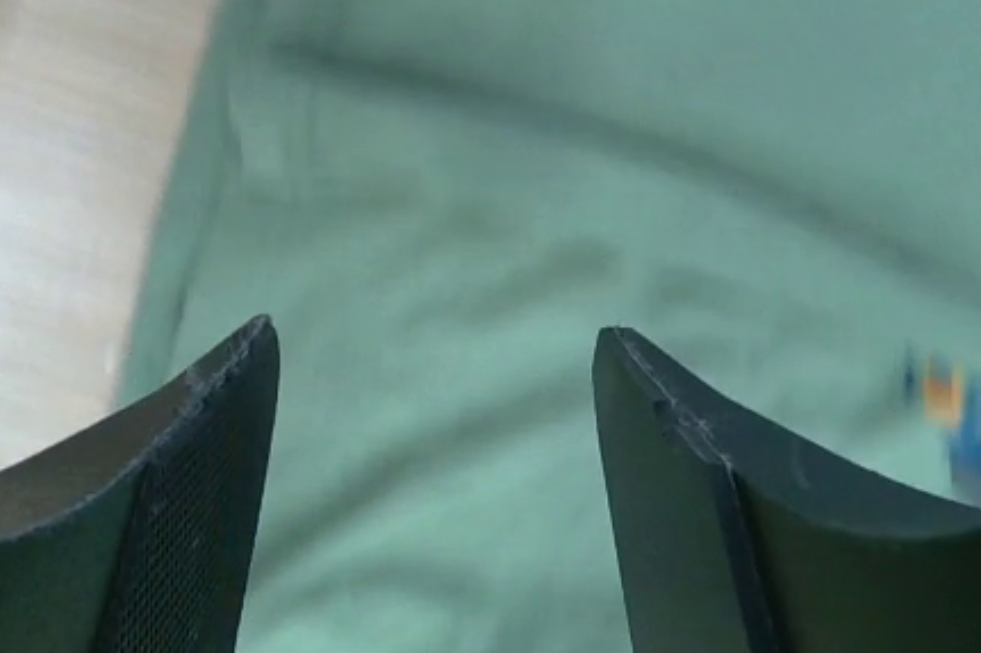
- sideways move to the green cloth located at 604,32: right by 0.047 m
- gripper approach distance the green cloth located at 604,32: 0.135 m
